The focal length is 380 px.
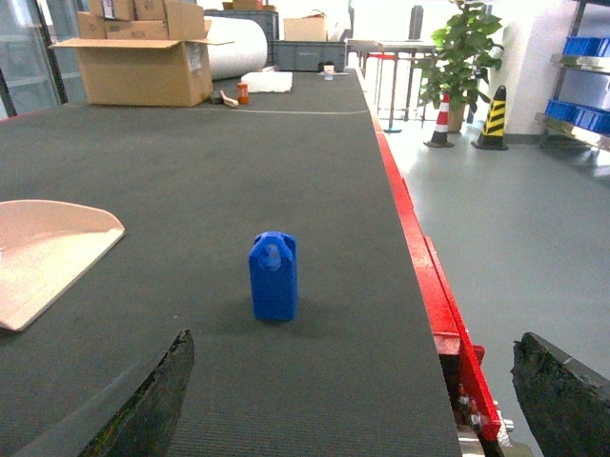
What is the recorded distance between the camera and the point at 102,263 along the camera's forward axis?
0.529m

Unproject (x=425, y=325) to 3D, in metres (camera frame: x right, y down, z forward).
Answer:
(0.125, 0.097, 0.420)

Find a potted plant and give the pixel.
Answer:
(462, 56)

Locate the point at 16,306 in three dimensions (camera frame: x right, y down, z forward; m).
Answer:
(-0.344, 0.080, 0.440)

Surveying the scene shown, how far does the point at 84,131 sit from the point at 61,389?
108.4 cm

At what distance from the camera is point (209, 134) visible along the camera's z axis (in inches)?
46.28

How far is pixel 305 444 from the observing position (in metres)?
0.300

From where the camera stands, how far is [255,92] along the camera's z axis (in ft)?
6.363

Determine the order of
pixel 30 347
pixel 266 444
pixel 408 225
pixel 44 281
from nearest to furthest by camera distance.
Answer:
pixel 266 444 < pixel 30 347 < pixel 44 281 < pixel 408 225

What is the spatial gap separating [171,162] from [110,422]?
950 mm

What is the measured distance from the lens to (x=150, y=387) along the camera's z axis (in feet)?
0.260

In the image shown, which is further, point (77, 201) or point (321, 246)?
point (77, 201)

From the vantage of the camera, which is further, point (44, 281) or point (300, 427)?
point (44, 281)

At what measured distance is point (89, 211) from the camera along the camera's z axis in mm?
590

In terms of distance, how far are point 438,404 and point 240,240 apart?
1.221ft

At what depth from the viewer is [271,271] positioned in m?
0.394

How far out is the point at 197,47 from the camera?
158.6 cm

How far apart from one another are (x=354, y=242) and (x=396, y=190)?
259 millimetres
